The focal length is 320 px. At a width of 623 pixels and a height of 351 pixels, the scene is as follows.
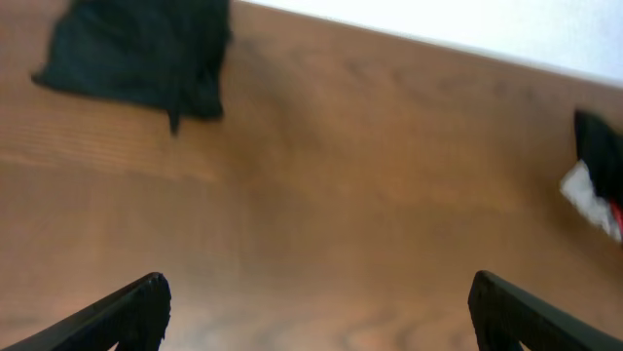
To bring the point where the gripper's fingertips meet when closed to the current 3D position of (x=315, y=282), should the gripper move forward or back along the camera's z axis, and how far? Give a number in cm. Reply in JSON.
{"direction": "forward", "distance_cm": 37.9}

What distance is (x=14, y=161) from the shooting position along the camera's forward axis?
425 millimetres

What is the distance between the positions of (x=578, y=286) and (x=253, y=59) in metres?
0.73

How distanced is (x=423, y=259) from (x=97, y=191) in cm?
50.7

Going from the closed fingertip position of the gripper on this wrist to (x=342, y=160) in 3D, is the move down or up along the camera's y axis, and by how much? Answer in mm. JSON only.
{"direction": "up", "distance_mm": 61}

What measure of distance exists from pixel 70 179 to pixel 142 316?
1.508 feet

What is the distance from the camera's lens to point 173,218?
17.80 inches

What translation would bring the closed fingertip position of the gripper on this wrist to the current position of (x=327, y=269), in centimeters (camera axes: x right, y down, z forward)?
(2.2, 10.8, 38.8)

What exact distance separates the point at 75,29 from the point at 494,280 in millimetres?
567

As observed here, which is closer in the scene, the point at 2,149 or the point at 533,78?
the point at 2,149

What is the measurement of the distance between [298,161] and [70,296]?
0.36m

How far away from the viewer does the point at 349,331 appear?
1.526 ft

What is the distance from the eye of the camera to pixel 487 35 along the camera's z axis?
0.65m

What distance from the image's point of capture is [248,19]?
577 millimetres

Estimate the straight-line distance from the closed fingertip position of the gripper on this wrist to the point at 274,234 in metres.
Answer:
0.39

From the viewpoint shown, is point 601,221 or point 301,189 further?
point 601,221

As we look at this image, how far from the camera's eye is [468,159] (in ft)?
1.99

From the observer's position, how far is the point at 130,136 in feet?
1.54

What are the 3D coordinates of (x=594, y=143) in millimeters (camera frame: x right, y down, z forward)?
(599, -70, 668)

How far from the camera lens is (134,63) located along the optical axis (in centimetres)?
45.0

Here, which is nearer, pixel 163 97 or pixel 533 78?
pixel 163 97

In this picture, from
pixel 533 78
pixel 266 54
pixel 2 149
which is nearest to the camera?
pixel 2 149

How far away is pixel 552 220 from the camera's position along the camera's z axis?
0.61 meters

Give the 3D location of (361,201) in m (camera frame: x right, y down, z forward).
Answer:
(0.079, 0.042, 0.529)

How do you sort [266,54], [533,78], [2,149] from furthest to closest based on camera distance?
1. [533,78]
2. [266,54]
3. [2,149]

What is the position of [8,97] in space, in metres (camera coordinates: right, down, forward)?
(-0.435, -0.113, 0.446)

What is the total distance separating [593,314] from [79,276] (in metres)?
0.84
